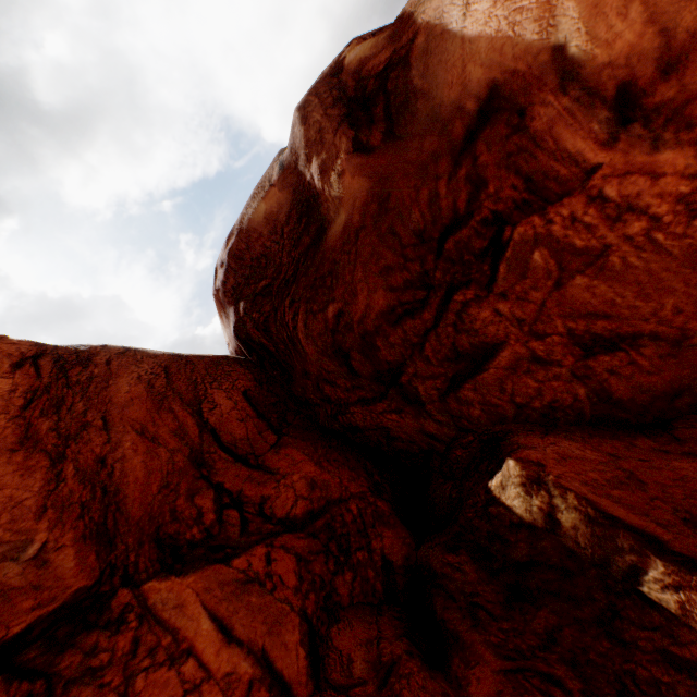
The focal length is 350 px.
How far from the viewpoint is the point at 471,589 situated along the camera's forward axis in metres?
6.04

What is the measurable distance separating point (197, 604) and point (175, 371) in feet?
21.8

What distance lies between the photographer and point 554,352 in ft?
21.8

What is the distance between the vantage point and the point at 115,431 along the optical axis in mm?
8172

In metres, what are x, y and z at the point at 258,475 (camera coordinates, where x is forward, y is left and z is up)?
(8.71, 2.25, -3.17)

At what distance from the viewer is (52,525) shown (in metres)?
6.23

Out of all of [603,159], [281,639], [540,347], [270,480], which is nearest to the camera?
[603,159]

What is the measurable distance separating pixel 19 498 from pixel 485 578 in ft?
28.1

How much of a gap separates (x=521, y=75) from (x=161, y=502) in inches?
410

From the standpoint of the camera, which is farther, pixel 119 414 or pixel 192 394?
pixel 192 394

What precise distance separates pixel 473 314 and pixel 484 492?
3.47 m

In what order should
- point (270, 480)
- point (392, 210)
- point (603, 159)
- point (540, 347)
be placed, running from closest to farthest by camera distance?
point (603, 159) < point (540, 347) < point (392, 210) < point (270, 480)

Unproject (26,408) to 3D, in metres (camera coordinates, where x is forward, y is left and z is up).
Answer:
(7.82, 7.22, -1.36)

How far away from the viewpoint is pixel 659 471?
18.5 feet

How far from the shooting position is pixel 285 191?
1070 centimetres

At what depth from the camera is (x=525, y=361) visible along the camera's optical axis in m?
6.98

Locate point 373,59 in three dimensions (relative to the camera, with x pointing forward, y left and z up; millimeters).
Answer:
(8211, -577, 6813)

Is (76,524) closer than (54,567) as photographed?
No

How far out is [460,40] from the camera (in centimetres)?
647

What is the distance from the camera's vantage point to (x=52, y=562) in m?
5.81

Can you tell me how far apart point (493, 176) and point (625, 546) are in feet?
19.9

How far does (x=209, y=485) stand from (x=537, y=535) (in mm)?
6535
